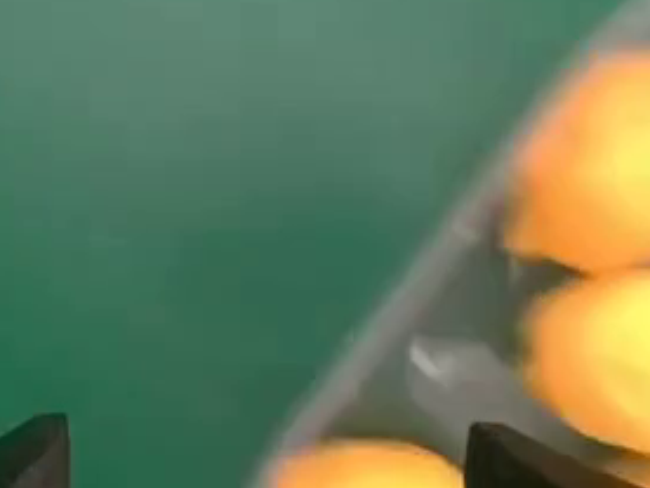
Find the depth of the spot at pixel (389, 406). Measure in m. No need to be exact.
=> About 0.24 m
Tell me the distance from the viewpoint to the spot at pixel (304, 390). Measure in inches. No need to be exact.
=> About 10 in
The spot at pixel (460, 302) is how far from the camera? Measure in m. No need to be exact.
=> About 0.24 m
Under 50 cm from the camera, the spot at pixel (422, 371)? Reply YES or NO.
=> YES
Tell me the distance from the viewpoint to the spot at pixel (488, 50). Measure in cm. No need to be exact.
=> About 24 cm
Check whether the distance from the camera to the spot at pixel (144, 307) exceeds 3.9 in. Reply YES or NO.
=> YES
